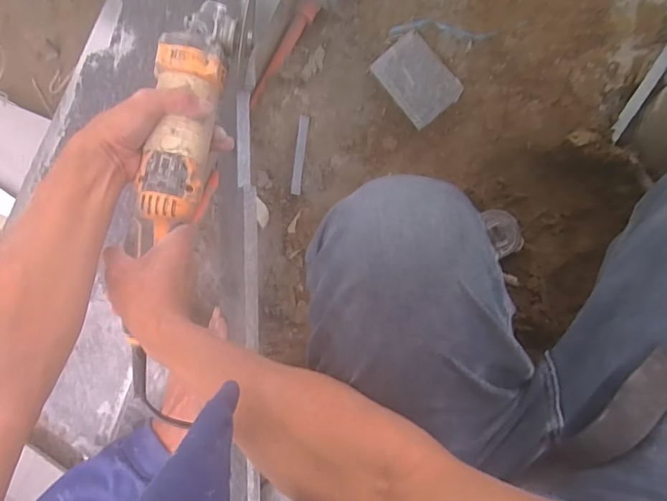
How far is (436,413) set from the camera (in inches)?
12.21

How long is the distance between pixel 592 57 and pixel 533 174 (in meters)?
0.165

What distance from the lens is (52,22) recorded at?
189.1cm

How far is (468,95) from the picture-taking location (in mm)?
638

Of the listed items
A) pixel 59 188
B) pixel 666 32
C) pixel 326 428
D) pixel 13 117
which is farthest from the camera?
pixel 13 117

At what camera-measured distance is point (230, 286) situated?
0.574 m

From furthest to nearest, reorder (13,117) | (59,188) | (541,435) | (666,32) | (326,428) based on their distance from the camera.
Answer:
(13,117) → (666,32) → (59,188) → (541,435) → (326,428)

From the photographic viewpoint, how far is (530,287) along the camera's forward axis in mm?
622

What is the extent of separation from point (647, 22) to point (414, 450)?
0.629 m

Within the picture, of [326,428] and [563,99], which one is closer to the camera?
[326,428]

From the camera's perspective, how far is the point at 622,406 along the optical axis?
1.082ft

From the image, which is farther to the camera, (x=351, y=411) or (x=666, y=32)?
(x=666, y=32)

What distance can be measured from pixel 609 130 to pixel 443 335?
465 mm

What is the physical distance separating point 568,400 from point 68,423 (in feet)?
2.217

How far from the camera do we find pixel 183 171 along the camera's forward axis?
452mm

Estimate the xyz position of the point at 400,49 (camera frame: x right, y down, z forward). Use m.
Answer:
(0.100, -0.300, 0.656)

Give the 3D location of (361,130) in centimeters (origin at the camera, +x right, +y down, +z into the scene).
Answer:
(4.4, -18.6, 68.3)

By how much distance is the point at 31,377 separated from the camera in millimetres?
301

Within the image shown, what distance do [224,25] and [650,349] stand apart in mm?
508

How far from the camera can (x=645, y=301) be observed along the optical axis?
0.359m

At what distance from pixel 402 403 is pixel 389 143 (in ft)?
1.512

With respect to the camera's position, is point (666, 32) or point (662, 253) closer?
point (662, 253)

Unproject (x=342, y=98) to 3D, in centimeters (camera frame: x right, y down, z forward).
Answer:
(1.4, -23.6, 68.4)
